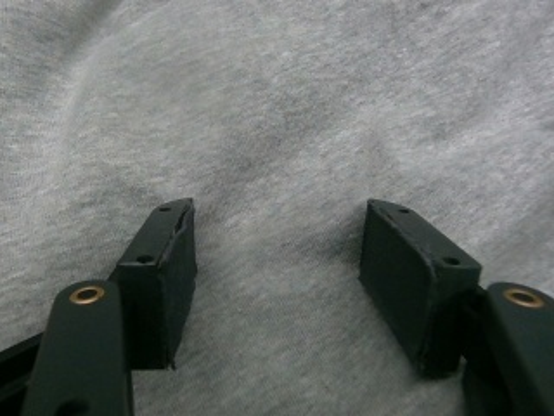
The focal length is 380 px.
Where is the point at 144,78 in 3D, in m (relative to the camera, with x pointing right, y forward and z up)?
(-0.047, 0.129, 0.046)

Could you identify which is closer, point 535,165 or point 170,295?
point 170,295

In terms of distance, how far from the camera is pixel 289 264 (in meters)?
0.09

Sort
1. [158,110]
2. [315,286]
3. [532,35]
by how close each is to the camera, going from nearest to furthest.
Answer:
[315,286]
[158,110]
[532,35]

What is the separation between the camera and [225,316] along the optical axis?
0.283 ft

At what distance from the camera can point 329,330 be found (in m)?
0.09

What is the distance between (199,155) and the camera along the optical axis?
0.10m

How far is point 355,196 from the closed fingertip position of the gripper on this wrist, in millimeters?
26

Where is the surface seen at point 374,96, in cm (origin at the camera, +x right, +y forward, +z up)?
(3.1, 12.3, 3.6)

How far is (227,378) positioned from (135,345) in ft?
0.07

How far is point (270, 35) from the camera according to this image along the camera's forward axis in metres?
0.14

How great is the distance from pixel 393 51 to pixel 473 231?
73 millimetres

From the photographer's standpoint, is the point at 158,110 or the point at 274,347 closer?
the point at 274,347

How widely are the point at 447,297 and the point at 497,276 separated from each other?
3.3 centimetres

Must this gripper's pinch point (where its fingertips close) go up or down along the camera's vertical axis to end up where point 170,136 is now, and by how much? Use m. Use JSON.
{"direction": "up", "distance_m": 0.028}

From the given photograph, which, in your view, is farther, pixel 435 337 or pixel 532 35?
pixel 532 35

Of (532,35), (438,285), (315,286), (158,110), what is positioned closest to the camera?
(438,285)

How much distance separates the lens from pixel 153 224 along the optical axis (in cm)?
8.1

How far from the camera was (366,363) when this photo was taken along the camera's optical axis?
0.273 feet

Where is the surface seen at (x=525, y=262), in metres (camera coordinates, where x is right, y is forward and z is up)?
(0.060, 0.096, -0.013)

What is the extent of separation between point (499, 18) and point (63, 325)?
18.0cm

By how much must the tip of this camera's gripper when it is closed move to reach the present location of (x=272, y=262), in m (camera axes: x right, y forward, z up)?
(-0.001, -0.020, -0.007)

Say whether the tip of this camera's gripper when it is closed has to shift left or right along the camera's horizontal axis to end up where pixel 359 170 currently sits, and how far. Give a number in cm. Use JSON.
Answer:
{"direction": "right", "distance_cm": 2.2}

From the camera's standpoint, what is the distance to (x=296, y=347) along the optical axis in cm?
8.4

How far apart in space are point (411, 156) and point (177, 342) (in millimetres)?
78

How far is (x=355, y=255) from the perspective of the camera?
97 millimetres
